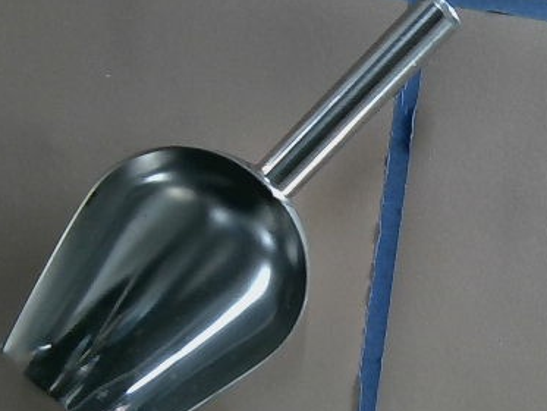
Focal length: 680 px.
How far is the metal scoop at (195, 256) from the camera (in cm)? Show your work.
Physical span: about 23.3 cm
Edges: (54, 398), (447, 5)
Span in pixels = sqrt((447 - 54)^2 + (398 - 5)^2) = 556 px
Depth = focal length * physical span / span in pixels = 680 * 23.3 / 556 = 28.5 cm
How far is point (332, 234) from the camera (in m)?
0.315
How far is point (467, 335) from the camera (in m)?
0.324
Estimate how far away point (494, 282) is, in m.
0.321
